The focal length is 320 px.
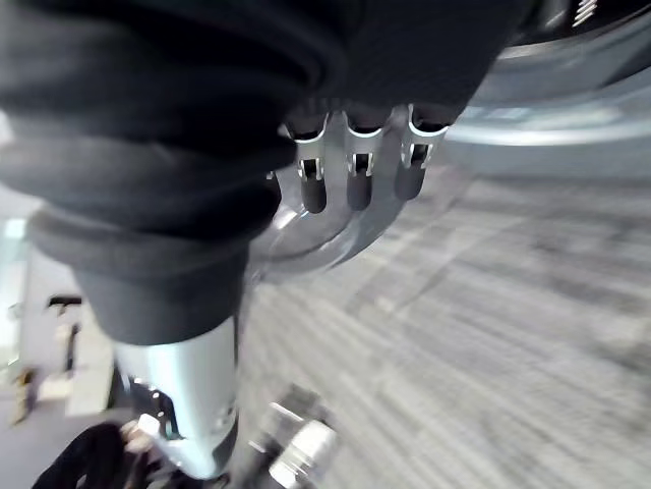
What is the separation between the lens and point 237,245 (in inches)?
2.82

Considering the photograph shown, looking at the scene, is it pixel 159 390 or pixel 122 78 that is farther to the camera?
pixel 159 390

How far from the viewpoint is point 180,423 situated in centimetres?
10.9

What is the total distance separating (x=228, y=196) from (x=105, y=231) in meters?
0.025

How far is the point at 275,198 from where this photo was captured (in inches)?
3.09

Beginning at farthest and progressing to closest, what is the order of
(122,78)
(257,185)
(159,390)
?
(159,390), (257,185), (122,78)

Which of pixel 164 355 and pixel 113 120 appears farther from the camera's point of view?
pixel 164 355

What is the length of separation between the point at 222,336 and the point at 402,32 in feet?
0.306

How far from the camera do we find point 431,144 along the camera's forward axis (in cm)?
14.7

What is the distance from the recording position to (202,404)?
0.109 metres

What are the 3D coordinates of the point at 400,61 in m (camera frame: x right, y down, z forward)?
(0.019, -0.043, 0.070)

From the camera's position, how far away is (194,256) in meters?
0.067

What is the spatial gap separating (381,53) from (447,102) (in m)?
0.025

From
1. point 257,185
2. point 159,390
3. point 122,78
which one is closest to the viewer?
point 122,78

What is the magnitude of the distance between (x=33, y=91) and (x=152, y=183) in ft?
0.066

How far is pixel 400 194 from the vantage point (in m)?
0.186

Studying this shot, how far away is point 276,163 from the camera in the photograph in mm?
69

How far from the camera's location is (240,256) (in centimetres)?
8.3

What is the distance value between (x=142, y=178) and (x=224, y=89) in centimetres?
2.1

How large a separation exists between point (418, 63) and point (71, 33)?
65 millimetres

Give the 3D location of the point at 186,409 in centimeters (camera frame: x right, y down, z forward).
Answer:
(-4.1, 4.9, 10.6)

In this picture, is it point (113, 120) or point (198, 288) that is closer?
point (113, 120)

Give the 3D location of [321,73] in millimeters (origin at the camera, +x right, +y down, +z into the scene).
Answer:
(2, -37, 64)
